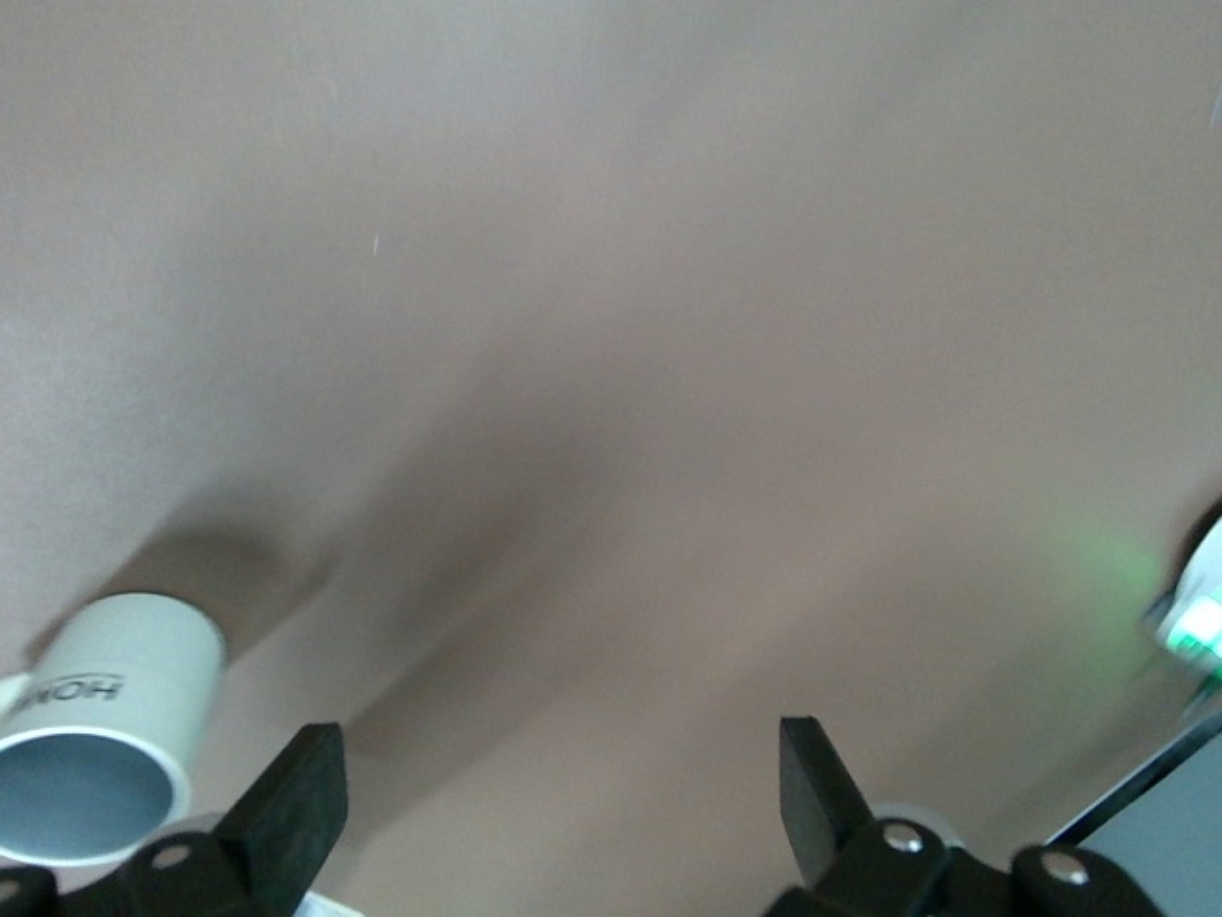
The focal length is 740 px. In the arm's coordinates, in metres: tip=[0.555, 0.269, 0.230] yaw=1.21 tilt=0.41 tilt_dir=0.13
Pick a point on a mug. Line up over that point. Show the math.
Mug: at (104, 725)
Where the gripper would land: (494, 375)
Offset right in the image ≈ -0.174 m
Offset up in the image ≈ -0.104 m
Image right, in the arm's axes = (cos(yaw), sin(yaw)) = (cos(1.21), sin(1.21)) = (0.353, 0.936)
Image up, in the arm's axes = (-sin(yaw), cos(yaw)) = (-0.936, 0.353)
Move = offset right × image right + offset up × image up = -0.174 × (0.353, 0.936) + (-0.104) × (-0.936, 0.353) = (0.036, -0.200) m
New position = tip + move = (0.555, 0.269) + (0.036, -0.200) = (0.591, 0.069) m
Length of the move = √(0.036² + (-0.200)²) = 0.203 m
Lined up to begin with (within 0.02 m)? 0.203 ≥ 0.02, so no
